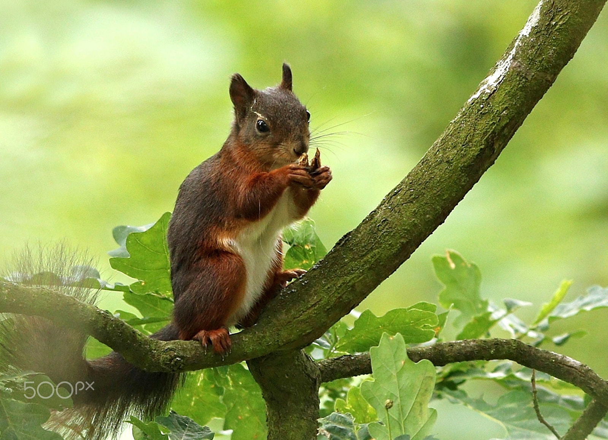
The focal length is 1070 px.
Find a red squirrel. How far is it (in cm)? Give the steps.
Position in the image: (243, 214)
Edge pixels: (199, 338), (288, 66)
Size in the image = √((288 - 199)² + (338 - 66)²) = 286 px
Physical size ≈ 19.0 cm
Distance from the camera = focal length · physical size / size in the image = 1070 · 19.0 / 286 = 71.1 cm
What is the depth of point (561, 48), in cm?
57.5
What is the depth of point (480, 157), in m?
0.57
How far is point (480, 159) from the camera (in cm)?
57.5
